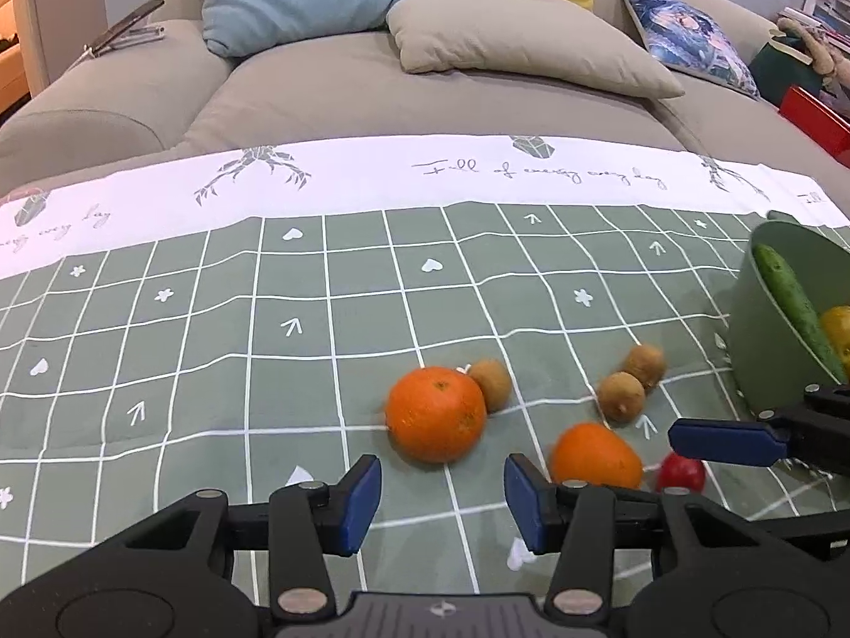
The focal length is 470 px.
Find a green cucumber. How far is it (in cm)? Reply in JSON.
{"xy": [776, 272], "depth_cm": 25.2}
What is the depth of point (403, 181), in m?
0.39
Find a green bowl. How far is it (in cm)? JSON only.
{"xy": [773, 363], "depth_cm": 21.2}
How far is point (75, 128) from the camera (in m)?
0.41
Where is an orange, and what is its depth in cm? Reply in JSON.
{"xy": [434, 411], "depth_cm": 20.3}
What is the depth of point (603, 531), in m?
0.08
